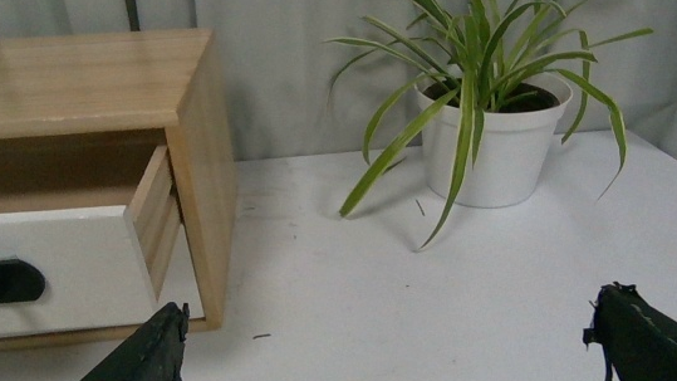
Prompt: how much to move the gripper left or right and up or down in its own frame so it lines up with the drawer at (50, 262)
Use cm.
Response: left: 15.6 cm, down: 9.6 cm

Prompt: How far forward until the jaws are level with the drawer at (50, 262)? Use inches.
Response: about 5.3 in

